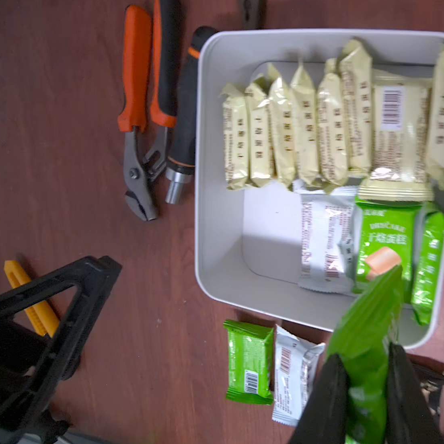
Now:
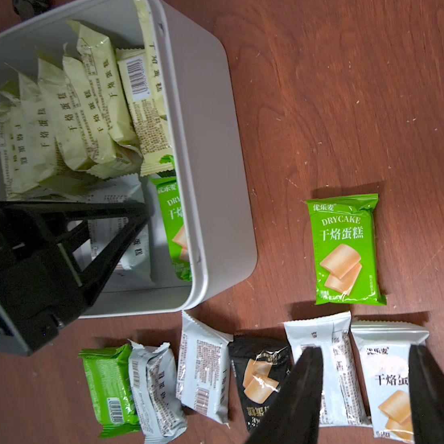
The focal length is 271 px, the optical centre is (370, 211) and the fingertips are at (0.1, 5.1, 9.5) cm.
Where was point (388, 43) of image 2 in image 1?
out of view
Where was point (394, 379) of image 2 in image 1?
out of view
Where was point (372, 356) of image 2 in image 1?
out of view
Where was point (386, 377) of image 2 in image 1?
out of view
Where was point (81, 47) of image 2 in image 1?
[345, 64]
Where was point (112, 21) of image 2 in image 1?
[392, 49]
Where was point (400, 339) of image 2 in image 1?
out of view
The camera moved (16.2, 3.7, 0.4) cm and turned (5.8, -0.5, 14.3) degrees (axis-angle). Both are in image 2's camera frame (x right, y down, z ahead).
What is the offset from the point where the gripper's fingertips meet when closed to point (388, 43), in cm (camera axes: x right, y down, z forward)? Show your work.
Match in image 1: out of view, so can't triangulate
Estimated depth ≈ 18.3 cm
Right of the camera ≈ 1.2 cm
Down from the camera ≈ -10.6 cm
Offset = (right, down, depth) − fingertips = (1.2, -10.6, 18.3) − (0.1, 5.1, 9.5) = (1.1, -15.7, 8.8) cm
Is that point where the fingertips would close? no
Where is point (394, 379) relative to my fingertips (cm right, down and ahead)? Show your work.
Match in image 1: out of view, so can't triangulate
Estimated depth ≈ 18.1 cm
Right of the camera ≈ 1.6 cm
Down from the camera ≈ 10.5 cm
Offset = (right, down, depth) − fingertips = (1.6, 10.5, 18.1) − (0.1, 5.1, 9.5) = (1.5, 5.4, 8.6) cm
Is that point where the fingertips would close? no
